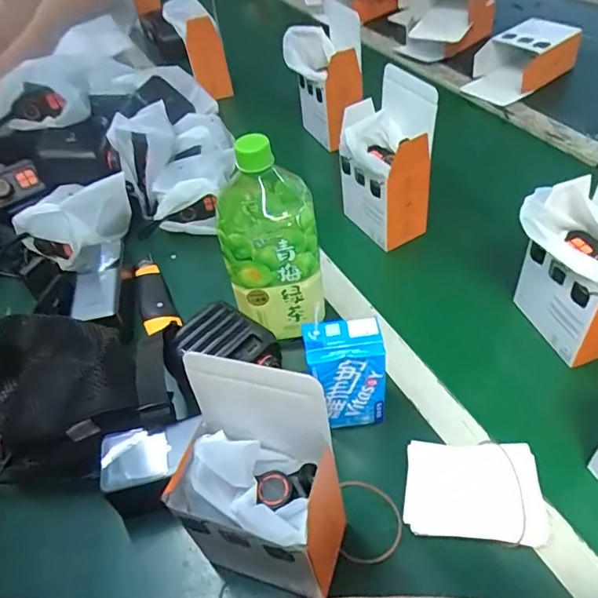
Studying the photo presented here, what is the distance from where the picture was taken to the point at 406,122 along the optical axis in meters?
0.584

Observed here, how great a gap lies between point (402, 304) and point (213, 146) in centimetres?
34.8

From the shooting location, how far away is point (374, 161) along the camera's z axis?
56.7cm

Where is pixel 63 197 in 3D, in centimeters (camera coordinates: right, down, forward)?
(-28.5, -12.3, 63.3)

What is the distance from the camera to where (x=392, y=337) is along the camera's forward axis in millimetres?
533

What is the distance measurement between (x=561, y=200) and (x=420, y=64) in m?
0.577

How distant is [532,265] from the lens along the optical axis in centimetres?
52.4

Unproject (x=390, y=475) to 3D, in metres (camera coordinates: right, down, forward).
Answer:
(0.080, 0.154, 0.456)

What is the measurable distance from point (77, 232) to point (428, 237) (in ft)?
1.474

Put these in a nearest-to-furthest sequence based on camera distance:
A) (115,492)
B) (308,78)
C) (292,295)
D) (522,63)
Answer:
(115,492) → (292,295) → (308,78) → (522,63)

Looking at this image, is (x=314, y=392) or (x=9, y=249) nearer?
(x=314, y=392)

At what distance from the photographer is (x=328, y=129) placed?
2.588 ft

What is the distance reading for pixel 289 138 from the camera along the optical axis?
35.60 inches

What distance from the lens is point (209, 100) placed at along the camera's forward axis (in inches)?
33.73

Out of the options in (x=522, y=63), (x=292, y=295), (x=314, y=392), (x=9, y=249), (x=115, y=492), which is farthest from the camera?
(x=522, y=63)

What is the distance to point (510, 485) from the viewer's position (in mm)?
424

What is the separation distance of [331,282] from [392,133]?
0.616ft

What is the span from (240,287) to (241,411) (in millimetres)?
183

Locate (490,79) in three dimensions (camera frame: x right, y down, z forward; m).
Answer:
(0.315, -0.361, 0.860)

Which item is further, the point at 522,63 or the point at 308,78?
the point at 522,63

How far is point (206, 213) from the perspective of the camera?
26.87 inches

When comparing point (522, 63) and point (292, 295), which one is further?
point (522, 63)

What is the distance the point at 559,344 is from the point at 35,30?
595 mm
